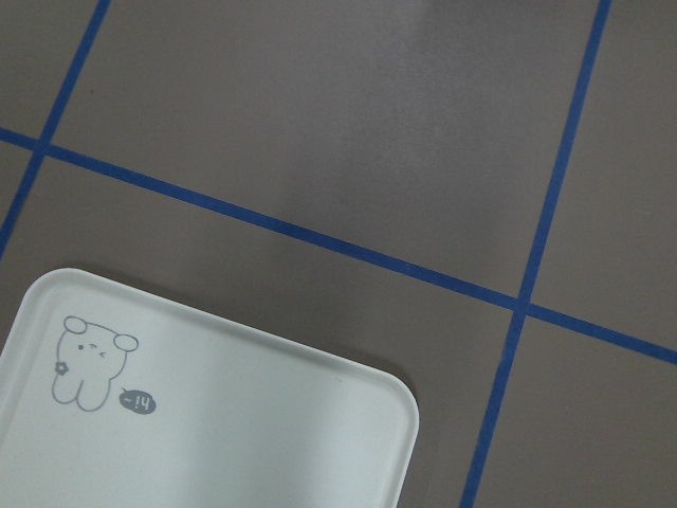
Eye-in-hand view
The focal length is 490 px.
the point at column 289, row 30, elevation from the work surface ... 0.000 meters
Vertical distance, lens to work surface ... 0.382 meters
